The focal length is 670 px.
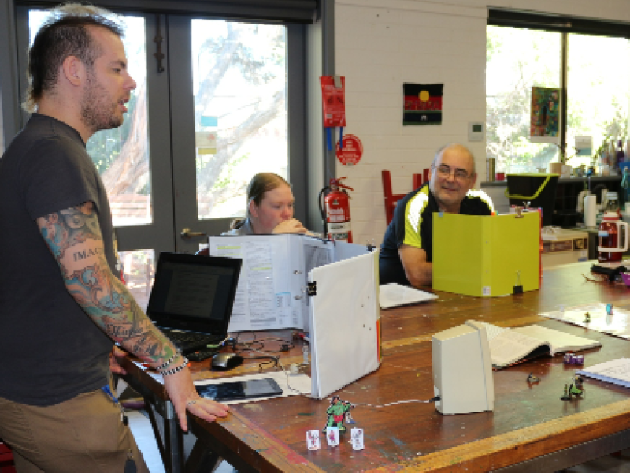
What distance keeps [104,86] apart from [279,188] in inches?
55.1

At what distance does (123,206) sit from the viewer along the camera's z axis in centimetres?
390

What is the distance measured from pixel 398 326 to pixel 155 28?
8.14ft

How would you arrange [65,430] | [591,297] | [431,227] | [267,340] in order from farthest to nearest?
1. [431,227]
2. [591,297]
3. [267,340]
4. [65,430]

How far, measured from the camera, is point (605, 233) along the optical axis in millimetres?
3322

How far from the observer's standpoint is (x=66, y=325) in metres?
1.48

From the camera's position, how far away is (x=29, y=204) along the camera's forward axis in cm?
139

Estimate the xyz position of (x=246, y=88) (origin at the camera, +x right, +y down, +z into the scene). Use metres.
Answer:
(-0.43, -0.93, 4.21)

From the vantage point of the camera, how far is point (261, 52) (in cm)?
422

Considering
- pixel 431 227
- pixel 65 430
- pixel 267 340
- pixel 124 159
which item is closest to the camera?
pixel 65 430

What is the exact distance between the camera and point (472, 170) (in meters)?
3.46

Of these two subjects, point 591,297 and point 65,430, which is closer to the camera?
point 65,430

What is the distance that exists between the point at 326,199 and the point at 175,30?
1341 millimetres

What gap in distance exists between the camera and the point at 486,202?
11.9 feet

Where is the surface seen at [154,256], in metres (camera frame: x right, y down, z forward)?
(-0.95, 0.12, 3.97)

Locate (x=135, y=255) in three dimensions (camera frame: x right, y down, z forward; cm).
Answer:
(-106, 11, 395)

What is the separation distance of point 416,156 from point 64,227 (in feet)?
11.6

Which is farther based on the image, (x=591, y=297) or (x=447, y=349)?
(x=591, y=297)

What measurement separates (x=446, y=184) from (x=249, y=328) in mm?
1590

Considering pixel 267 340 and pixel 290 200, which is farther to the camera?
pixel 290 200

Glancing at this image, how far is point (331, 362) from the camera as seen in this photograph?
5.33 ft

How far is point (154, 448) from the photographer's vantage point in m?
3.35

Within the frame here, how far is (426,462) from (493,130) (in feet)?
14.5
